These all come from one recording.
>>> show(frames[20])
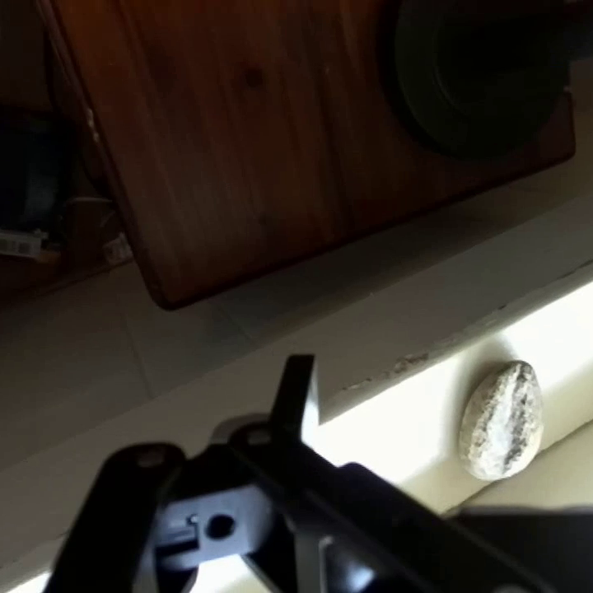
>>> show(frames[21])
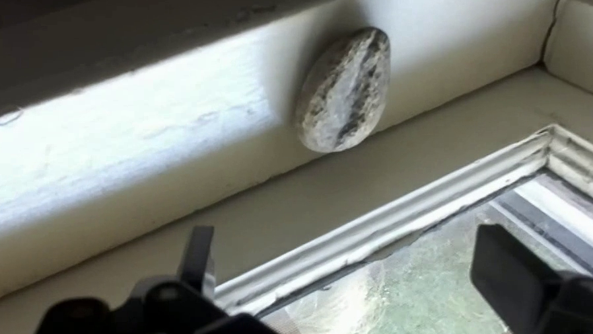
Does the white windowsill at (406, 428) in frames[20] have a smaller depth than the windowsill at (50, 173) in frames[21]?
no
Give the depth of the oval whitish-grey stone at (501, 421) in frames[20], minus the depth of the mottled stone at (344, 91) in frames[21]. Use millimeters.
70
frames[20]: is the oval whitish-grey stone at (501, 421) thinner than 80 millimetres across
yes
